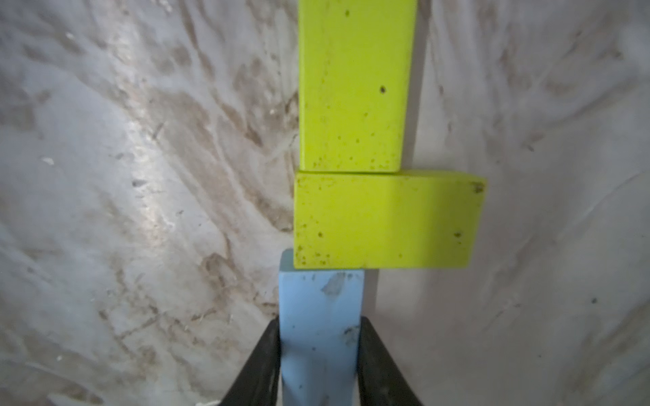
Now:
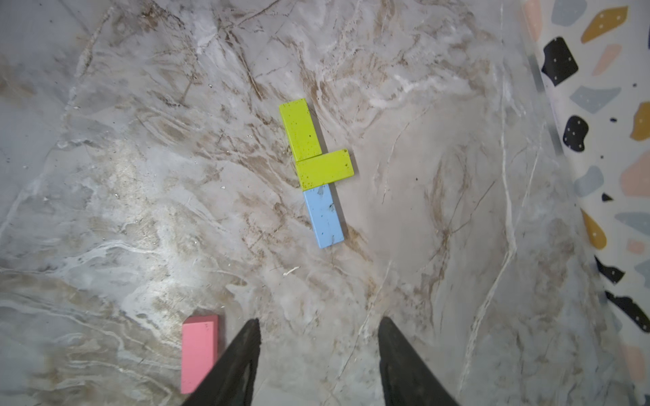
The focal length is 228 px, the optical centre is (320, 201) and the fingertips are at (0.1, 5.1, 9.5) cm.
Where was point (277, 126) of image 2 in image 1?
[278, 8]
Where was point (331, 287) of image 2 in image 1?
out of view
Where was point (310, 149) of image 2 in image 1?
[364, 140]
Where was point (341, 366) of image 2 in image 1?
out of view
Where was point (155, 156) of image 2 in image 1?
out of view
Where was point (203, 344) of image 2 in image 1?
out of view
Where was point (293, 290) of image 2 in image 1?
out of view
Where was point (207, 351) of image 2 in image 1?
out of view
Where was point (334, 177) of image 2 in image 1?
[403, 258]
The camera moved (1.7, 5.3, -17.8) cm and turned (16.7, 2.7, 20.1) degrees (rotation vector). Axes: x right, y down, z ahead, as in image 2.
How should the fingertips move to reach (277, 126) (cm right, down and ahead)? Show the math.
Same point in image 1: (278, 8)
Lens distortion: small
Without the rotation = (278, 8) rotated by (-16.7, -2.7, -20.1) degrees = (230, 121)
Disparity in x = 230 − 277 = -47 px
Pixels from centre = 230 − 320 = -90 px
Depth = (focal length × move right − pixels from centre × move ahead) / disparity = (228 × 1.7 − (-90) × (-17.8)) / (-47) = (387.6 − 1602) / (-47) = -1214.4 / (-47) = 25.8 cm
Right of the camera ≈ -4.9 cm
Down from the camera ≈ -7.9 cm
Offset = (right, down, depth) − fingertips = (-4.9, -7.9, 25.8) − (0.1, 5.1, 9.5) = (-5.0, -13.0, 16.3) cm
Between the fingers? no
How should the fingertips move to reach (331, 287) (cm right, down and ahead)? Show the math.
Same point in image 1: out of view, so can't triangulate
Depth by eye ≈ 25.7 cm
Right of the camera ≈ 1.3 cm
Down from the camera ≈ 9.1 cm
Offset = (right, down, depth) − fingertips = (1.3, 9.1, 25.7) − (0.1, 5.1, 9.5) = (1.2, 4.0, 16.2) cm
Between the fingers? no
